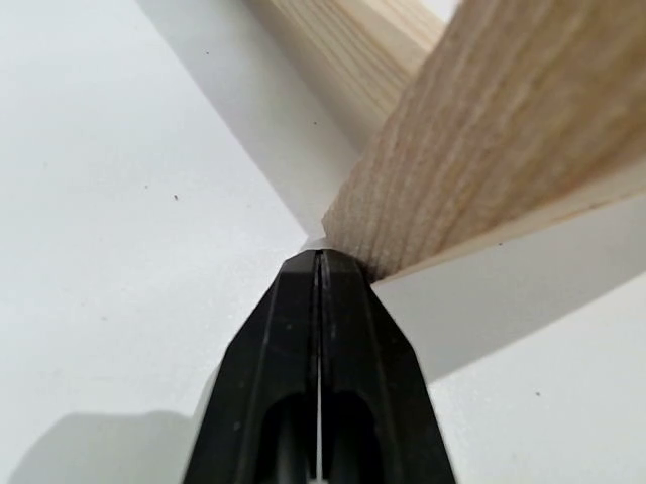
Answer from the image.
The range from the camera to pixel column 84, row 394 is 0.070 m.
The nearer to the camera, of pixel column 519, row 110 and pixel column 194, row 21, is pixel column 519, row 110.
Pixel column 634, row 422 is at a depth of 0.090 m.
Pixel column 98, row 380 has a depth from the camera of 0.072 m.
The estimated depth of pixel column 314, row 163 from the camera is 0.113 m.
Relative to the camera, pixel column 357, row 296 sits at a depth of 0.069 m.
